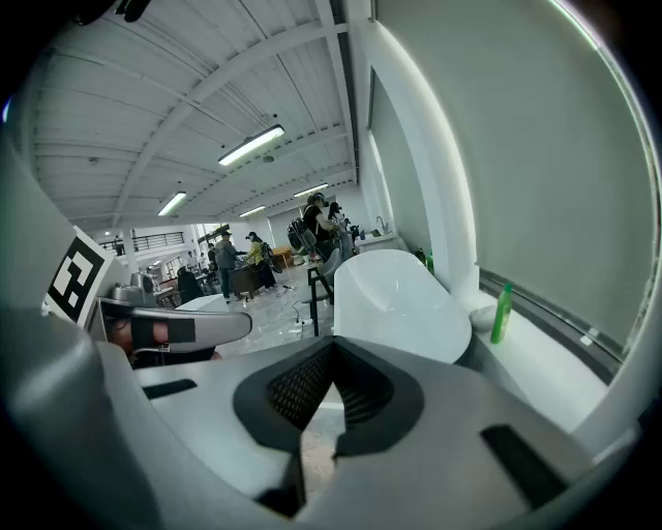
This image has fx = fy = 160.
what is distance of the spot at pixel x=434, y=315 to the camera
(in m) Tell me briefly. 0.79 meters from the camera.
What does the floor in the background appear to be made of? Polished stone or tile
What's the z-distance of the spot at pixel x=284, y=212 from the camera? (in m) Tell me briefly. Around 4.10 meters.
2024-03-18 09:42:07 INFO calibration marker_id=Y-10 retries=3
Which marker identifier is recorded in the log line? Y-10
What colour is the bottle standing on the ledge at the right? Green
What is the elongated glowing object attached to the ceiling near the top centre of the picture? A ceiling light
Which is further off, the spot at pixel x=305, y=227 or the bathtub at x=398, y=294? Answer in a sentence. The spot at pixel x=305, y=227 is deeper.
